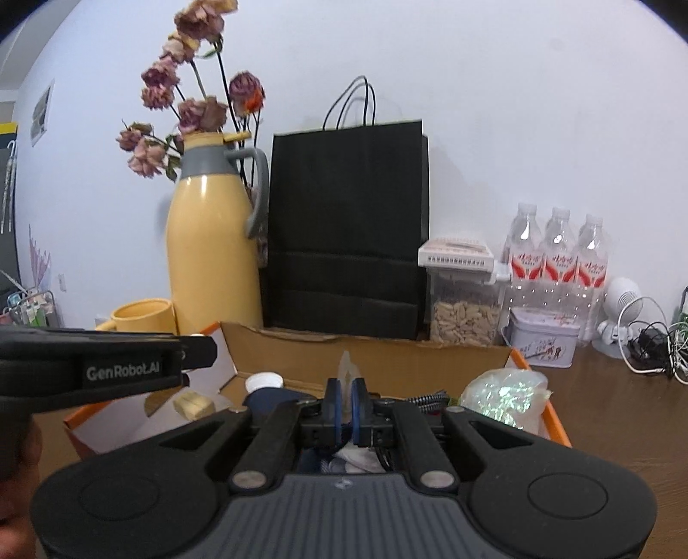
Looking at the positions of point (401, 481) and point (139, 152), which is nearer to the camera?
point (401, 481)

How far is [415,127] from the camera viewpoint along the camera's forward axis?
1.228ft

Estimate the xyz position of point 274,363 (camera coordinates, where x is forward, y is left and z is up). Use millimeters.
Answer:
(355, 80, -61)

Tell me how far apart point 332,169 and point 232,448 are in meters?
0.453

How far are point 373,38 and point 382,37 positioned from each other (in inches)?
0.62

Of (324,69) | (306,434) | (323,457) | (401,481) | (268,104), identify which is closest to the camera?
(401,481)

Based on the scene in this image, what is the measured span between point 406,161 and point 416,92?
19.4cm

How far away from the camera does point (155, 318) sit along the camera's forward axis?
1.218 ft

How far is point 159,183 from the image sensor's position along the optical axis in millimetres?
707

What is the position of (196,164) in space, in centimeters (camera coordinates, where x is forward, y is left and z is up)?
(37.6, 20.7, 20.3)

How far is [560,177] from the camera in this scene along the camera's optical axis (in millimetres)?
419

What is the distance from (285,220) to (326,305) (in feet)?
0.507

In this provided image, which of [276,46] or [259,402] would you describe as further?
[276,46]

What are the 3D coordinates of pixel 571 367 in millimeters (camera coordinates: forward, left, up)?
(381, -335, -85)

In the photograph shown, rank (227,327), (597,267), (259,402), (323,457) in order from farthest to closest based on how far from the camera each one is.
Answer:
(597,267) → (227,327) → (259,402) → (323,457)

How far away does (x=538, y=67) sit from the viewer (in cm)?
36.0

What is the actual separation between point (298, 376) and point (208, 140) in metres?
0.337

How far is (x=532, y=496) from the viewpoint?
0.146ft

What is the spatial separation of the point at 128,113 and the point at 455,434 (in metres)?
1.128

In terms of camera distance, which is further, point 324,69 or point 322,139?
point 324,69

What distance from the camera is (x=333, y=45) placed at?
465mm

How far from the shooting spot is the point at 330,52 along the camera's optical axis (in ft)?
1.552

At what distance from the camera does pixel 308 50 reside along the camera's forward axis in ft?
1.585
